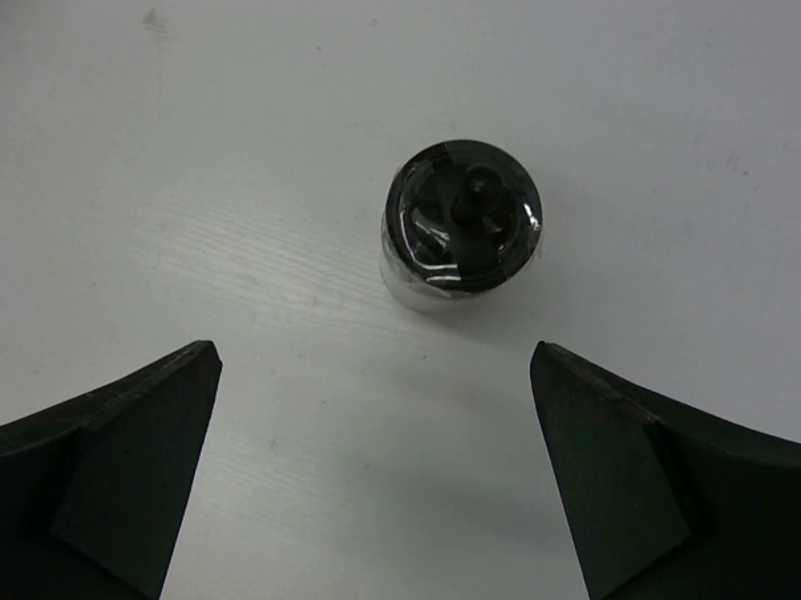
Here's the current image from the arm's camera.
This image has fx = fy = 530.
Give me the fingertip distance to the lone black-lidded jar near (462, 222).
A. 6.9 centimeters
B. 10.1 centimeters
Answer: A
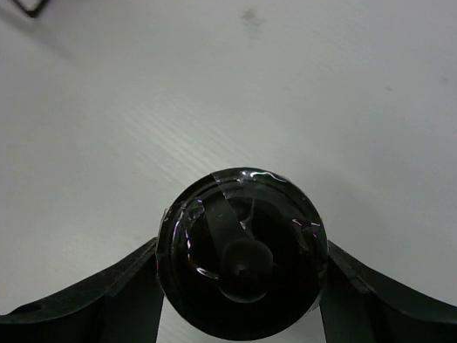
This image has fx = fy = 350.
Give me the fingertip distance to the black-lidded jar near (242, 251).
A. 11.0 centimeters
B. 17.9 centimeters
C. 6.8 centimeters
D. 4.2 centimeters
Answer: D
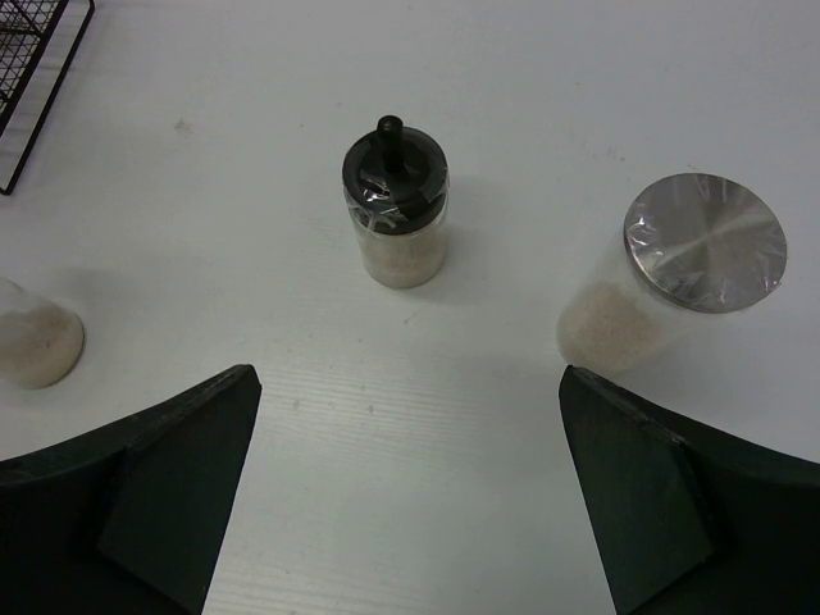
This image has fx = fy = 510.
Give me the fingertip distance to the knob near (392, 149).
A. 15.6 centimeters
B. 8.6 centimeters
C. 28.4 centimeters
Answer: A
